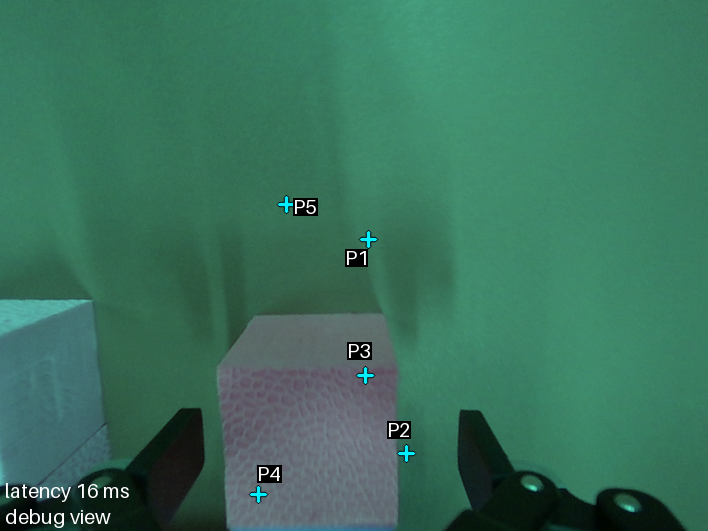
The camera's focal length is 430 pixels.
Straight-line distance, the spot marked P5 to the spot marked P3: 8.8cm.
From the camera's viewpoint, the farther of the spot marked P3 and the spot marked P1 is the spot marked P1.
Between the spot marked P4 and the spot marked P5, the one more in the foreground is the spot marked P4.
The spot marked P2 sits 21.0cm from the camera.
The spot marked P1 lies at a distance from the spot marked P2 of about 10.7cm.
